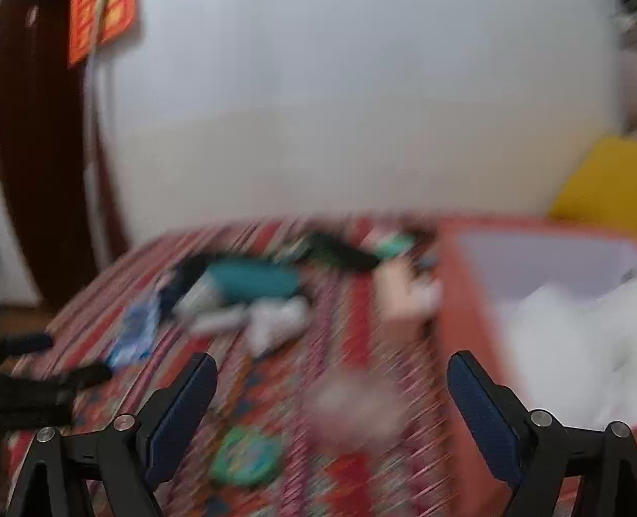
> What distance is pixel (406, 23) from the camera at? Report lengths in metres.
0.604m.
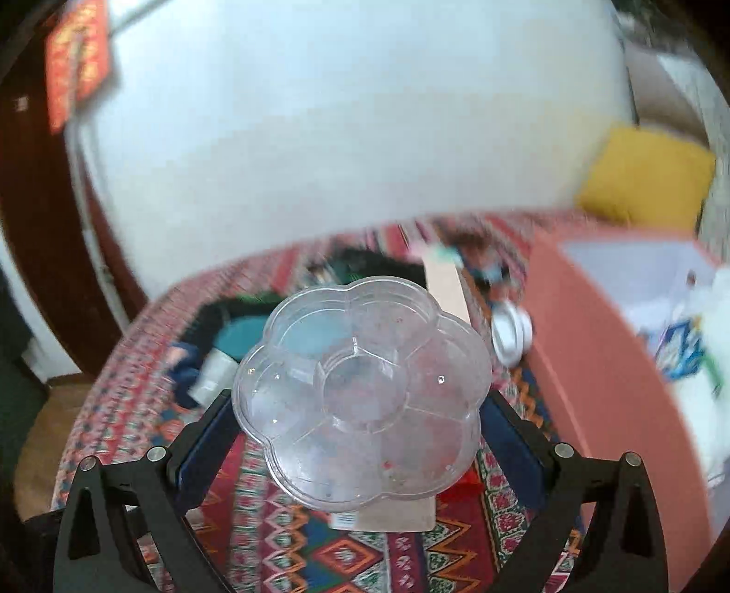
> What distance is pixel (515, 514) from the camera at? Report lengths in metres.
0.132m.
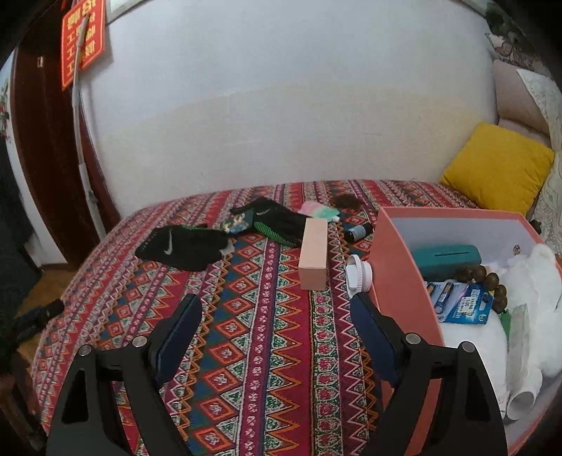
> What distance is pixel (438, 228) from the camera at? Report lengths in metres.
0.253m.
